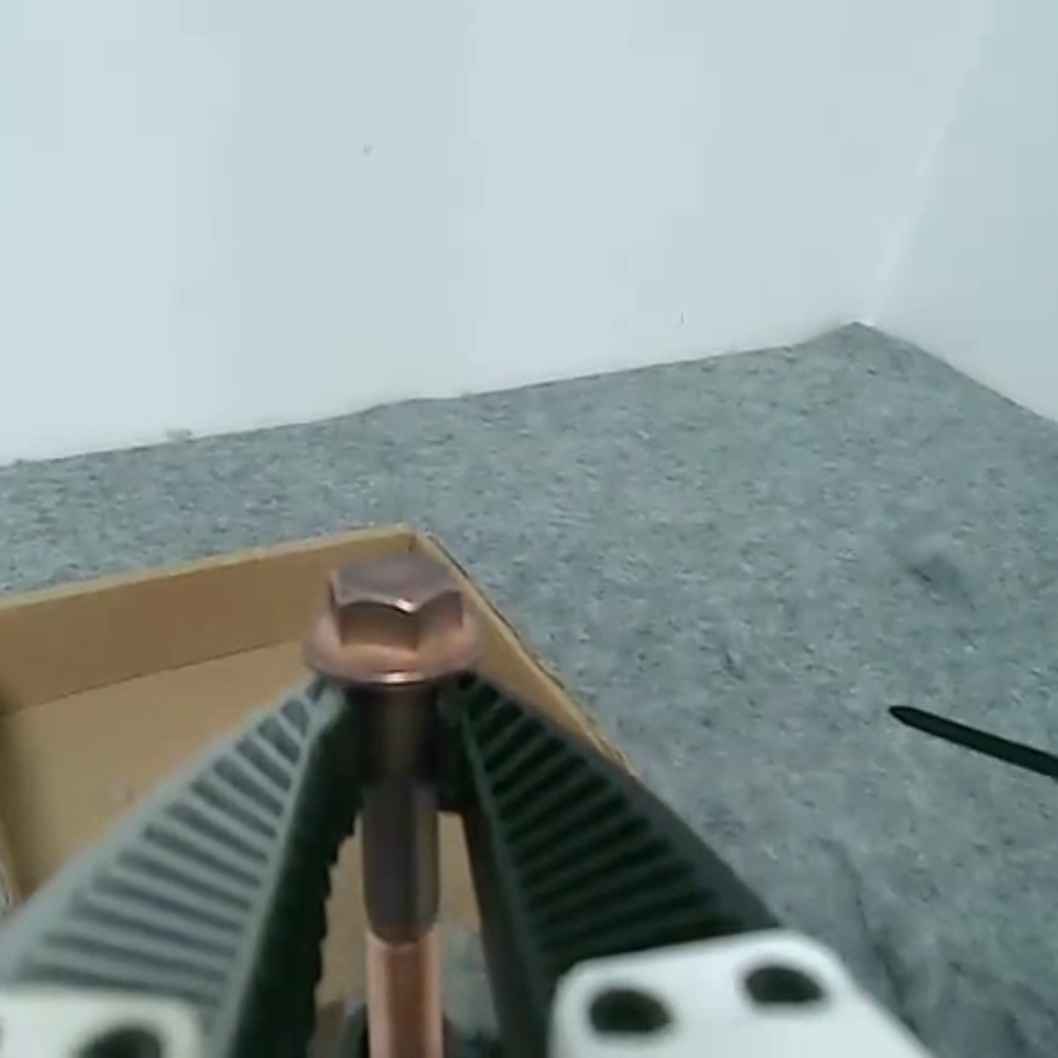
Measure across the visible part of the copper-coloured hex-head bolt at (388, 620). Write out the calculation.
True size ~ 1.5 cm
Edge pixels: (385, 557), (392, 684)
Size in the image = sqrt((392 - 385)**2 + (684 - 557)**2) = 127 px
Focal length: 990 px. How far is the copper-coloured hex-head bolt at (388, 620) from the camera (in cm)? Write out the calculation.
Depth = focal length * true size / size in the image = 990 * 1.5 / 127 = 11.7 cm
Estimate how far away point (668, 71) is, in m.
0.570
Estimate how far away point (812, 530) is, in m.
0.479
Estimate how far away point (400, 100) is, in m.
0.499
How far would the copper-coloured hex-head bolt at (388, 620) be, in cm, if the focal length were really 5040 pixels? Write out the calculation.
Depth = focal length * true size / size in the image = 5040 * 1.5 / 127 = 59.5 cm
